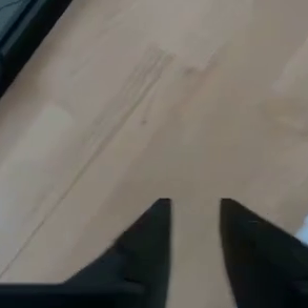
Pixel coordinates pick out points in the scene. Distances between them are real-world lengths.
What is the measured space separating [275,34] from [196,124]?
7.2cm

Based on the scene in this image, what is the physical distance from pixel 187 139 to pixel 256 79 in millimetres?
55

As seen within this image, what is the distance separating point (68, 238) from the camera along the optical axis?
0.731 feet

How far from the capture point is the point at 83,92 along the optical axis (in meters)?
0.24

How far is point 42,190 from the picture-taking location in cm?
23.8

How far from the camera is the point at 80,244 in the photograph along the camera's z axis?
21.9cm

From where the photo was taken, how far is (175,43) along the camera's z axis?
0.740 ft

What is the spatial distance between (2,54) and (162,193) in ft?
0.53

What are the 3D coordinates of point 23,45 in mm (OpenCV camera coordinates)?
(-98, -82, 261)

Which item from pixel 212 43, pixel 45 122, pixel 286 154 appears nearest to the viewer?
pixel 286 154

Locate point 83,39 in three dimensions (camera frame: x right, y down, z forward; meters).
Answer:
(-0.052, -0.084, 0.253)

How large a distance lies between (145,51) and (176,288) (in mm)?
153

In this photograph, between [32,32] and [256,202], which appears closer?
[256,202]

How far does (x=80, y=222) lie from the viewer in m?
0.22

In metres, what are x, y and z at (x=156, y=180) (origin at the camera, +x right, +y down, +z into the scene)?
(0.002, 0.016, 0.210)

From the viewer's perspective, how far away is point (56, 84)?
25.3 centimetres

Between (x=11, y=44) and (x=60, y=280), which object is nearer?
(x=60, y=280)

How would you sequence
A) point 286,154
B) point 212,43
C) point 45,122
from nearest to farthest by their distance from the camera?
point 286,154, point 212,43, point 45,122

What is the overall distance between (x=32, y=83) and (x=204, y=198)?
0.516 feet

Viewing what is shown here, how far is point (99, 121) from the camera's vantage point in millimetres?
233

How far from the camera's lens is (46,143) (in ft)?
0.80

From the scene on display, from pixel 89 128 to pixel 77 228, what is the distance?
0.07 m

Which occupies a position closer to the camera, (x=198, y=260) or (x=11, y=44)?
(x=198, y=260)
